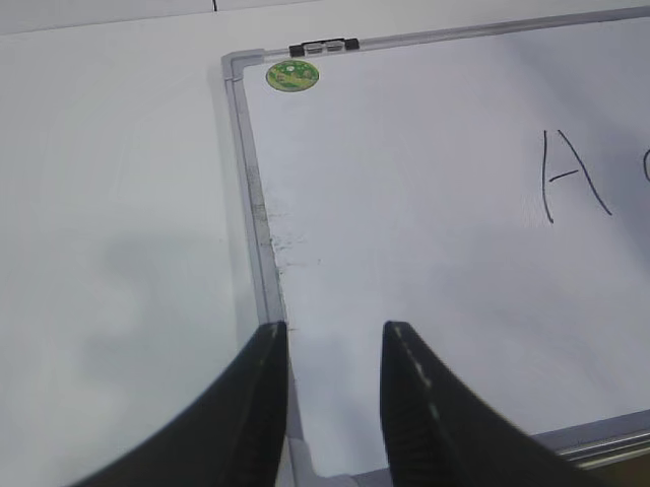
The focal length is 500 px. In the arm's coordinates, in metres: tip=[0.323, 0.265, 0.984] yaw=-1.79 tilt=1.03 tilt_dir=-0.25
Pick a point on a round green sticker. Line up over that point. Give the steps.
Round green sticker: pixel (291, 74)
Spot straight below the gripper: below the picture
Error right in the picture ~ -0.032 m
Error up in the picture ~ 0.401 m
Picture right, in the arm's axes = (cos(yaw), sin(yaw)) = (cos(-1.79), sin(-1.79)) = (-0.217, -0.976)
Picture up, in the arm's axes = (-sin(yaw), cos(yaw)) = (0.976, -0.217)
Move = error right * picture right + error up * picture up = -0.032 * (-0.217, -0.976) + 0.401 * (0.976, -0.217) = (0.398, -0.056) m
Goal = tip + move = (0.323, 0.265) + (0.398, -0.056) = (0.721, 0.209) m
Length of the move = sqrt(0.398**2 + (-0.056)**2) = 0.402 m
Already lined up (within 0.02 m)? 0.402 >= 0.02, so no
